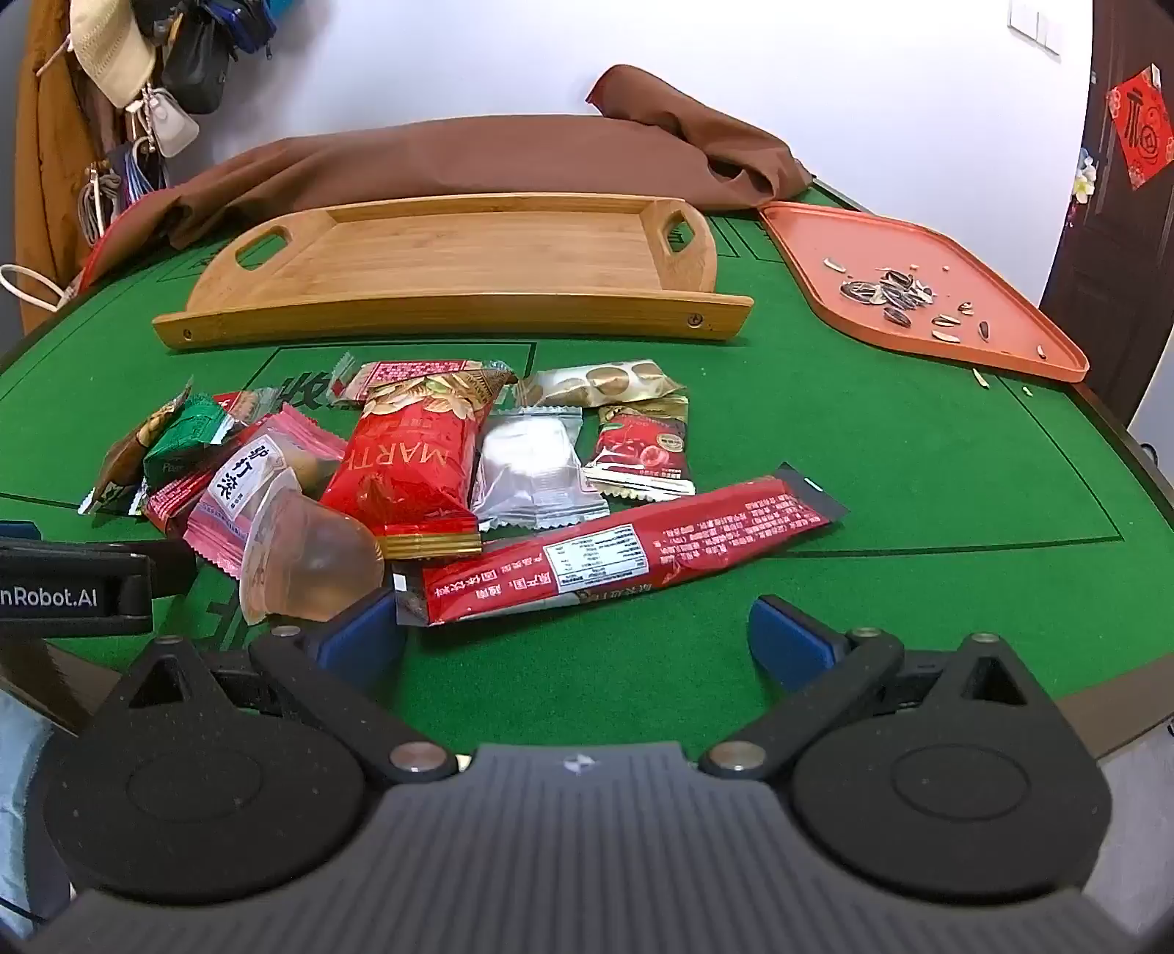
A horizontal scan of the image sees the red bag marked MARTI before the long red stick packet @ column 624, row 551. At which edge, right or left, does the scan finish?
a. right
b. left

a

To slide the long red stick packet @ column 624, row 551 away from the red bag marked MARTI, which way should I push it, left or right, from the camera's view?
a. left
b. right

b

